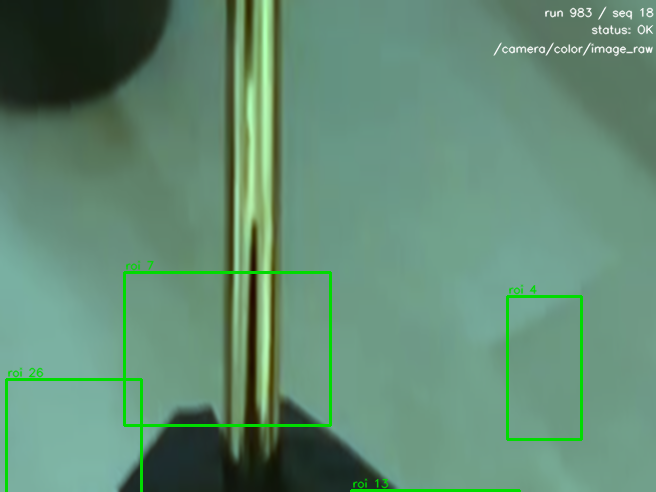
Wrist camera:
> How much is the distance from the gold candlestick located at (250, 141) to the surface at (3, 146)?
18.0 centimetres
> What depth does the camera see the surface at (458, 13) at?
27.1 centimetres
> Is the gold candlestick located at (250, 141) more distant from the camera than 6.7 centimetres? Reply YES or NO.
YES
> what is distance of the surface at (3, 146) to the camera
24.7 centimetres
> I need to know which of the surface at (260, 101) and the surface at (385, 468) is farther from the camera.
the surface at (385, 468)
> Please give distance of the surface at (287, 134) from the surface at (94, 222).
6.5 centimetres
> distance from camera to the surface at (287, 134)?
25.3 centimetres
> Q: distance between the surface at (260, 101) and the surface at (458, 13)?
19.0 centimetres
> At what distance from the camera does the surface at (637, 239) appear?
24.8 centimetres
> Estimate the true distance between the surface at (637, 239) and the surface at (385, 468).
9.5 centimetres
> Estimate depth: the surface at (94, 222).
24.0 centimetres
